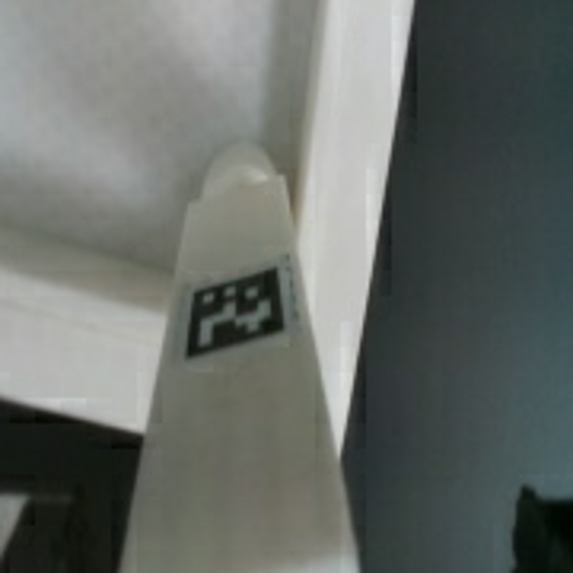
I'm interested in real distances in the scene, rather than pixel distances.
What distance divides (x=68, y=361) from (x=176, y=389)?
9.7cm

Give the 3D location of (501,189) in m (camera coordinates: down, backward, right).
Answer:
(-0.022, -0.207, 0.087)

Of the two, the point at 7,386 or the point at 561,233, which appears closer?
the point at 7,386

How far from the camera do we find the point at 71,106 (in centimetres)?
18.0

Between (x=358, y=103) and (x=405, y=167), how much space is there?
4.3 centimetres

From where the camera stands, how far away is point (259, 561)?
0.065 metres

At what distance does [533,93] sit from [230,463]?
172 millimetres

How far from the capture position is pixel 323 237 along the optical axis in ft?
0.568

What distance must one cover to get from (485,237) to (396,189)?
40 mm

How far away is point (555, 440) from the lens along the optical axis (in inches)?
9.24

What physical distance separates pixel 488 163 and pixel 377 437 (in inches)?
3.12

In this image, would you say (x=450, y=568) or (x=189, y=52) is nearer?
(x=189, y=52)

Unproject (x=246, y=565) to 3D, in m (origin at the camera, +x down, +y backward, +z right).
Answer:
(0.020, -0.065, -0.005)

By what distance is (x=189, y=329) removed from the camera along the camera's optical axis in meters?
0.106

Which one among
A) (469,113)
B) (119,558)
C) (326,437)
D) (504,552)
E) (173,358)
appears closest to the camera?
(326,437)

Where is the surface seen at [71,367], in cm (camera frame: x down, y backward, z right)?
(1.6, -17.4, -7.5)

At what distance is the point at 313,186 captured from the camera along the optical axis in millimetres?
169

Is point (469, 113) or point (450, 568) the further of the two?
point (450, 568)

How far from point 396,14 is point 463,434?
11.8 centimetres

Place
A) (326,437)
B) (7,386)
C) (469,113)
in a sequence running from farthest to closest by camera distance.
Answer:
1. (469,113)
2. (7,386)
3. (326,437)

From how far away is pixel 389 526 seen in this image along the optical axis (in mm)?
234

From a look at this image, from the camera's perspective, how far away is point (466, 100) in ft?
0.649

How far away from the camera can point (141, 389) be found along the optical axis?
0.178 metres
